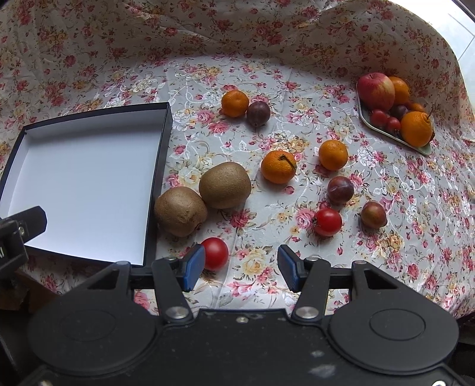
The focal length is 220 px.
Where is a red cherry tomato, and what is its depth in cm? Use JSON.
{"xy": [216, 251], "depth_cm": 21.4}
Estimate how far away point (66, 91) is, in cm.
30.3
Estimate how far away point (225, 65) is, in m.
0.363
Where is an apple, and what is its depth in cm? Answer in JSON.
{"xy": [376, 91], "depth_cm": 29.6}
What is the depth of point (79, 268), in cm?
21.0
